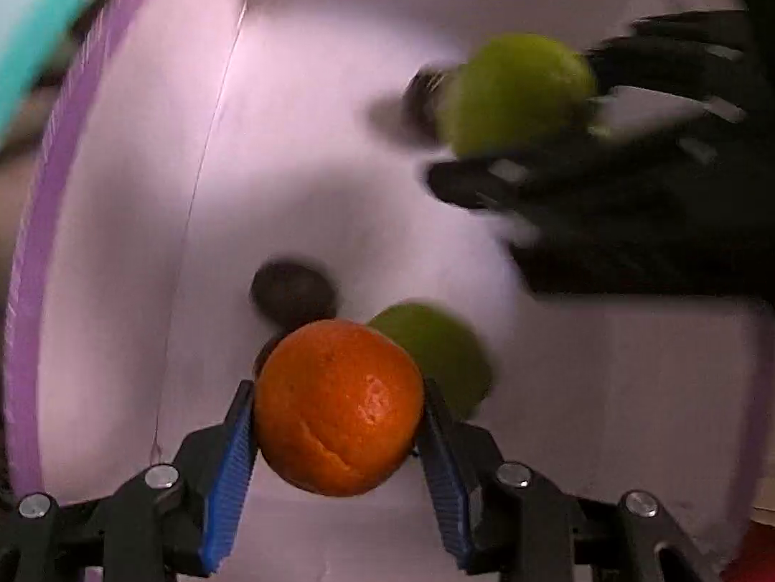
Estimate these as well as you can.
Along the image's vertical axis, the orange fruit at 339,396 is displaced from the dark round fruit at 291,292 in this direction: down.
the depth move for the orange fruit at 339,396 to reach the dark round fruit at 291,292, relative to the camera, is farther
